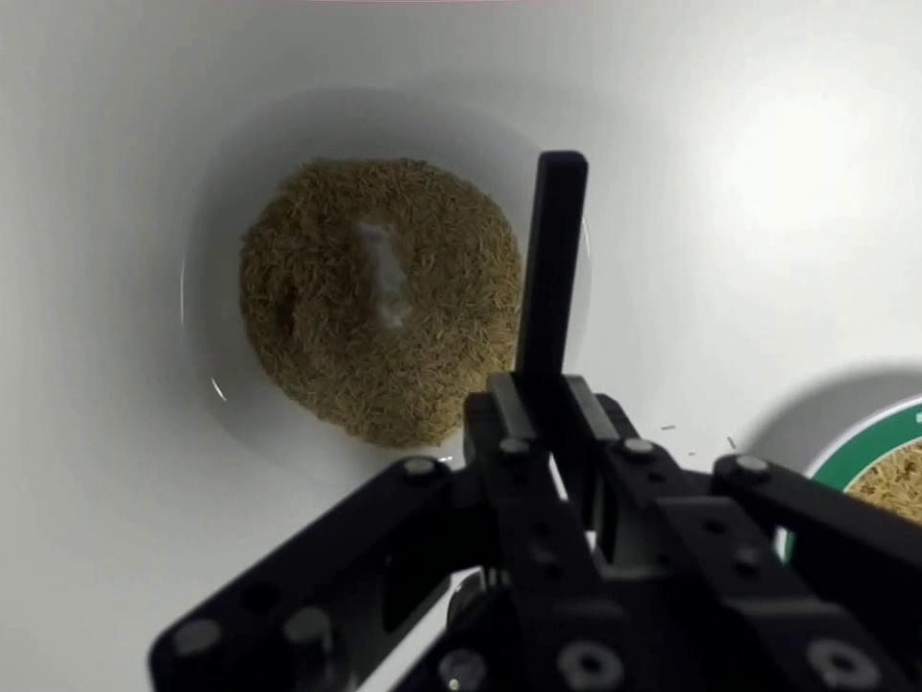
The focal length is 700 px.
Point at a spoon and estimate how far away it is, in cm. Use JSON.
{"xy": [553, 264], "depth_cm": 16.0}
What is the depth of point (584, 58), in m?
0.35
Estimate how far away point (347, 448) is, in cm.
39.7
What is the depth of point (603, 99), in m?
0.35
